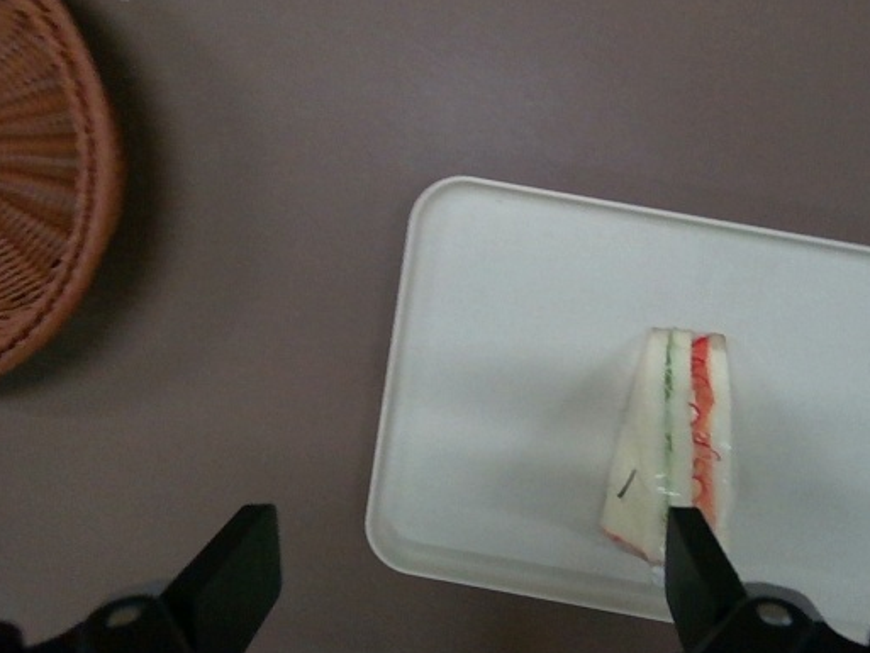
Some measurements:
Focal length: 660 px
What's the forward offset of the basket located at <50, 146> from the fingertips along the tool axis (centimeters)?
Around 27.3 centimeters to go.
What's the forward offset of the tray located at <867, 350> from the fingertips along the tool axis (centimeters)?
Around 25.1 centimeters to go.
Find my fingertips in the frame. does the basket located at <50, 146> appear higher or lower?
The basket located at <50, 146> is higher in the frame.
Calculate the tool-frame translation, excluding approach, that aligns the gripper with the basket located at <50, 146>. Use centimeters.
You'd move 28.8 centimeters left and 10.9 centimeters up.
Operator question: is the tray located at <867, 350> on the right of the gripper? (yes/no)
Yes.
